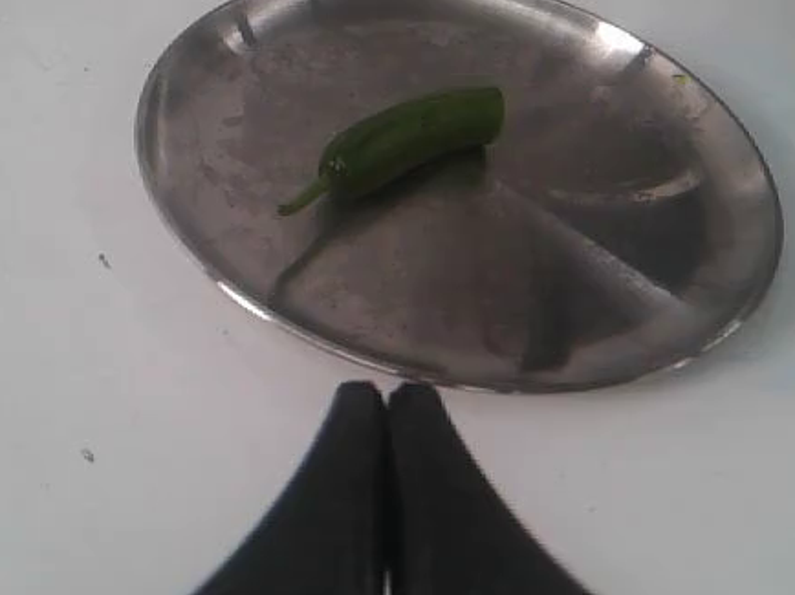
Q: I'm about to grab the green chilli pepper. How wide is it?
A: 0.027 m.
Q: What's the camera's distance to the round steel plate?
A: 0.333 m.
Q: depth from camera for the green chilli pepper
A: 0.340 m.
